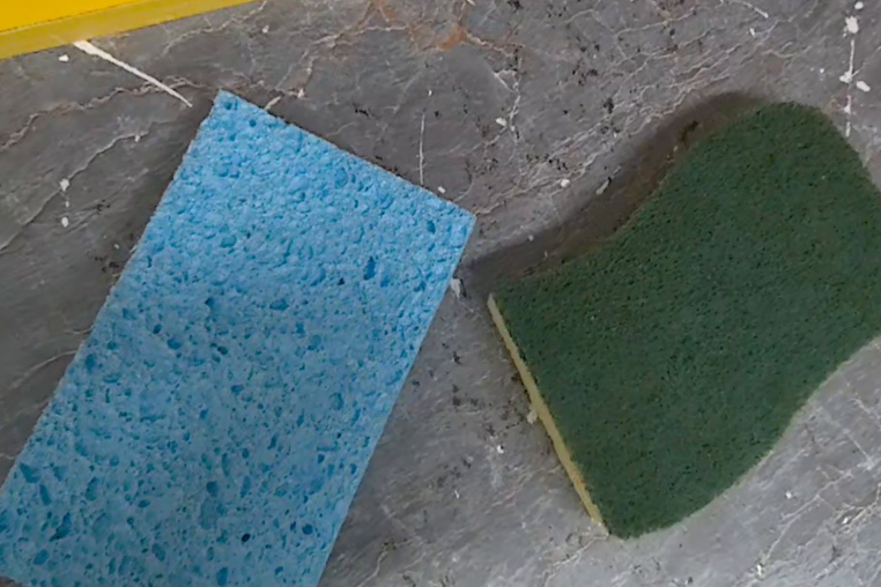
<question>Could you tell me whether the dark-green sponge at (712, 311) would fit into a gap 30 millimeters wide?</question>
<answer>Nope</answer>
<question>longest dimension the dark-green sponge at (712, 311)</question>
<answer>Roughly 115 millimeters.</answer>
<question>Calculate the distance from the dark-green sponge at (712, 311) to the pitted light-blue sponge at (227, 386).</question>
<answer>Estimated: 125 millimeters.</answer>
